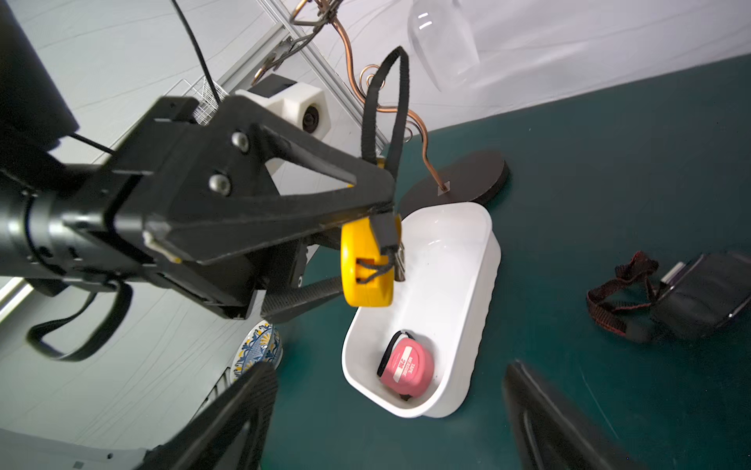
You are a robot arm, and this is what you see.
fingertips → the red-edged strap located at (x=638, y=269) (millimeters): 290
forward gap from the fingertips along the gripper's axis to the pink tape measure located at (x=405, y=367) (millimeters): 160
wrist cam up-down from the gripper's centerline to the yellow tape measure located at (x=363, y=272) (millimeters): 23 up
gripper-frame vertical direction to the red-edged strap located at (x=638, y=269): down
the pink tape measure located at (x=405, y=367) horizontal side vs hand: right
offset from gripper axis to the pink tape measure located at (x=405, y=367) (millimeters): 29 to the right; 200 down
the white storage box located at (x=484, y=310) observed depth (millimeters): 303
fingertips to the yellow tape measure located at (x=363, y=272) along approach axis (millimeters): 29
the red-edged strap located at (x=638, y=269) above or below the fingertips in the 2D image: above
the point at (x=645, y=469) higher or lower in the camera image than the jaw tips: lower
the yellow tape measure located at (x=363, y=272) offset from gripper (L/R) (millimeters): 8 to the left
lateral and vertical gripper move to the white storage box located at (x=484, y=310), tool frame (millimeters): 116 to the right; 125 down
